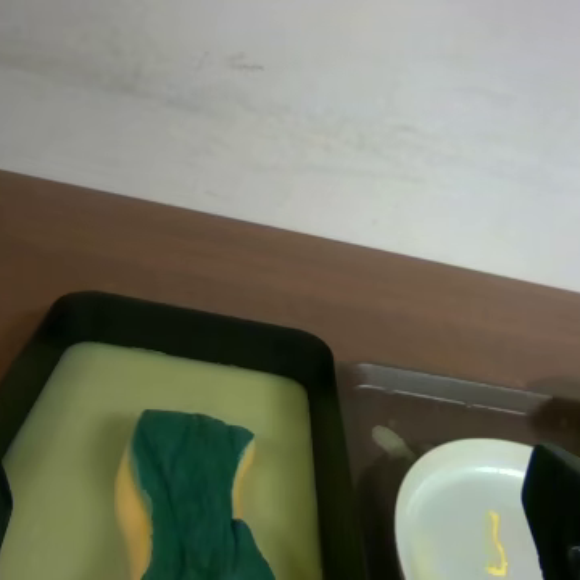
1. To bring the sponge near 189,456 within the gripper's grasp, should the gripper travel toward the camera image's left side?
Yes.
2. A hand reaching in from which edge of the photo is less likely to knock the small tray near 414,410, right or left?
Left.
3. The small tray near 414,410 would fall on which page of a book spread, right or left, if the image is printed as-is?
Right.
